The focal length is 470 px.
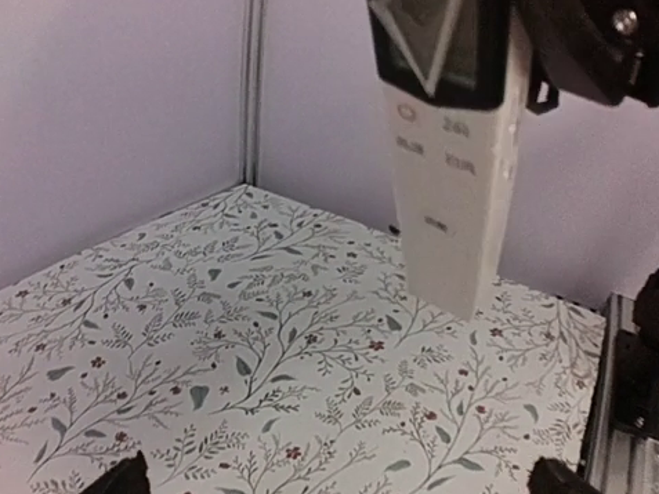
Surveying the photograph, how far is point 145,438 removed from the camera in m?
0.384

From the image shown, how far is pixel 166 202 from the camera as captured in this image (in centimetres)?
80.6

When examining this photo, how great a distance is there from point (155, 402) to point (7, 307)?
0.907 feet

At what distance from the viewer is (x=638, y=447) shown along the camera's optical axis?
1.299 feet

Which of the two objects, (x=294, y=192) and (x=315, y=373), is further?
(x=294, y=192)

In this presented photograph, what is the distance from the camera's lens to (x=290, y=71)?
33.10 inches

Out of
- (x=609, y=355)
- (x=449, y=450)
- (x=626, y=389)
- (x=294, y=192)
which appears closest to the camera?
(x=449, y=450)

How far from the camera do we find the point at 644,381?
1.489 ft

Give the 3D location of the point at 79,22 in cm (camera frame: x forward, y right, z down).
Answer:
(54.1, -34.7, -31.1)

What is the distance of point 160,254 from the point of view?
66.7 centimetres

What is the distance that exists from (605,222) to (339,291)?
0.423m

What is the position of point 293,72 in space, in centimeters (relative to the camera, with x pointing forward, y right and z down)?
(84.0, -6.8, -32.6)

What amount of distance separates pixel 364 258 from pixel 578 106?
39.6cm

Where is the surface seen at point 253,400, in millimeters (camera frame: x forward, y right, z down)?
(441, -75, 151)

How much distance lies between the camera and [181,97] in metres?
0.759

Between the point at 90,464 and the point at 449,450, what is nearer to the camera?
the point at 90,464

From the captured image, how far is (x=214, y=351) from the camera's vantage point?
0.500m

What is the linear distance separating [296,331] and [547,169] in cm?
44.6

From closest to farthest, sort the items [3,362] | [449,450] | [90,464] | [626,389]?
1. [90,464]
2. [449,450]
3. [3,362]
4. [626,389]

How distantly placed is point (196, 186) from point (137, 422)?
21.48 inches

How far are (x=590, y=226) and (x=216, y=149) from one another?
67.9cm

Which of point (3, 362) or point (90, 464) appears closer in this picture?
point (90, 464)

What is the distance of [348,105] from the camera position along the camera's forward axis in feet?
2.640
